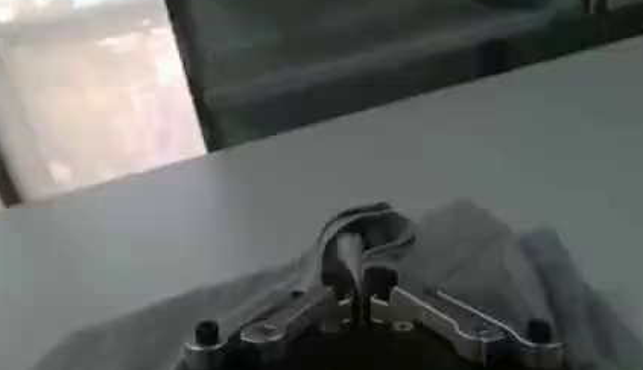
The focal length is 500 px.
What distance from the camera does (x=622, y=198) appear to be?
37.1cm

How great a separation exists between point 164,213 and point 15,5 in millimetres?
1374

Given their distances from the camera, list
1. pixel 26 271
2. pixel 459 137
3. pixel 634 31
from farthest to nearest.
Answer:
1. pixel 634 31
2. pixel 459 137
3. pixel 26 271

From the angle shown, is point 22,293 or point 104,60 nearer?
point 22,293

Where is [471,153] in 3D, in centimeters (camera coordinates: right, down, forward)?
(14.6, -3.1, 48.3)

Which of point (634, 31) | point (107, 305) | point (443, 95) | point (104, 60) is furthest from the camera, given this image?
point (634, 31)

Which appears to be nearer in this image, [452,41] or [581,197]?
[581,197]

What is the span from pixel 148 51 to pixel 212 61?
330mm

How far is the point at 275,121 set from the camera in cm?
154.1

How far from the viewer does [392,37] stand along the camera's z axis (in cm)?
128.0

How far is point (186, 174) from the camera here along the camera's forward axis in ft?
1.854

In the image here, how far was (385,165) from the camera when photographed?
1.619 feet

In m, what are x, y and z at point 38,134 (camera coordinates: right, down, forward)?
(-0.927, -0.165, 1.637)

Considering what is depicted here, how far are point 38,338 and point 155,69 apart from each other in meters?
1.401

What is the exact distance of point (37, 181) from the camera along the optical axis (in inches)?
66.82

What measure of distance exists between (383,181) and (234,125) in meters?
1.110

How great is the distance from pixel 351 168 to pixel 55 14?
4.601ft

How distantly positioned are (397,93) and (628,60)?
984 millimetres

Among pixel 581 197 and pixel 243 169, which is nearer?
pixel 581 197

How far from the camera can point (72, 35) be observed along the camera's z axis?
1.535 meters

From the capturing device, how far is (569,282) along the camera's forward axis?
0.262 meters

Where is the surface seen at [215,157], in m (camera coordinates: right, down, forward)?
(-0.127, -0.033, 0.599)

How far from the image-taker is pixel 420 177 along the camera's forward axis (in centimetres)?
45.8
